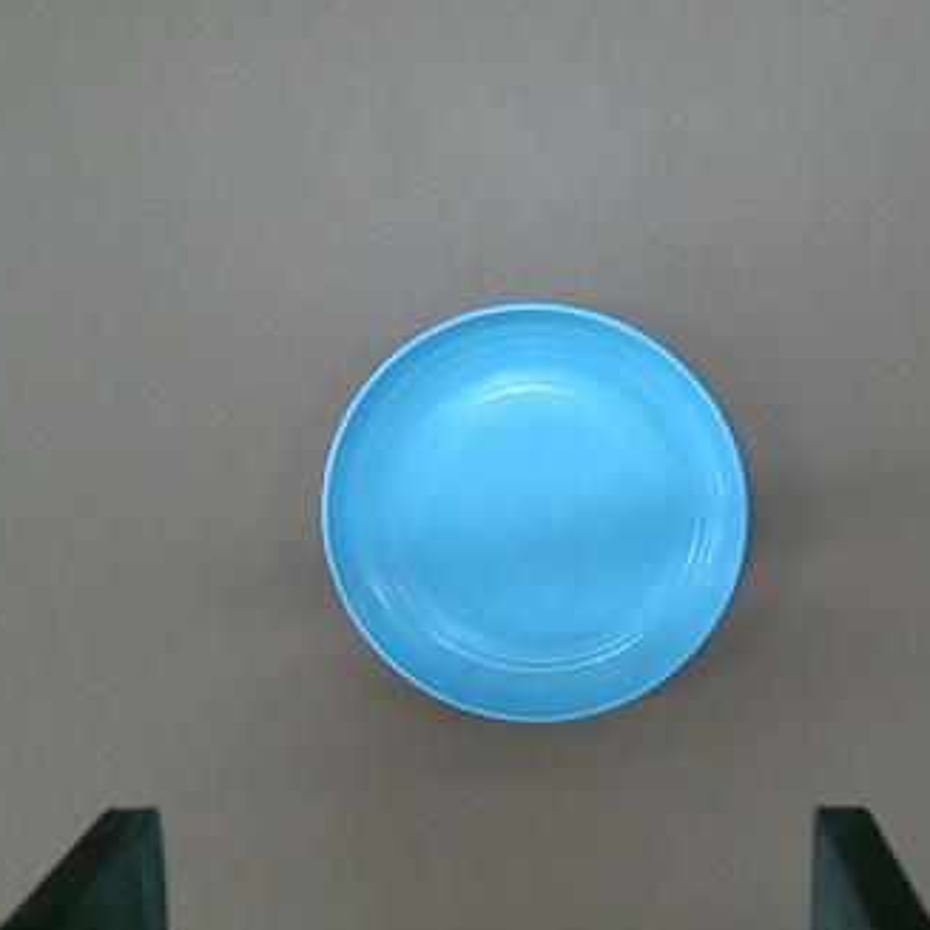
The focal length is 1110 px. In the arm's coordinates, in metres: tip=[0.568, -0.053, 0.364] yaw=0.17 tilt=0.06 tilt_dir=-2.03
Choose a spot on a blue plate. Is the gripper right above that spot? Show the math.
Blue plate: at (536, 490)
Going straight down, the gripper lands at: (564, 444)
Gap right in the image ≈ -0.014 m
Gap up in the image ≈ -0.022 m
Image right, in the arm's axes = (cos(yaw), sin(yaw)) = (cos(0.17), sin(0.17)) = (0.986, 0.169)
Image up, in the arm's axes = (-sin(yaw), cos(yaw)) = (-0.169, 0.986)
Move = gap right × image right + gap up × image up = -0.014 × (0.986, 0.169) + (-0.022) × (-0.169, 0.986) = (-0.010, -0.024) m
New position = tip + move = (0.568, -0.053) + (-0.010, -0.024) = (0.558, -0.077) m
Distance to move = √((-0.010)² + (-0.024)²) = 0.026 m
Lined up (within 0.02 m)? 0.026 ≥ 0.02, so no
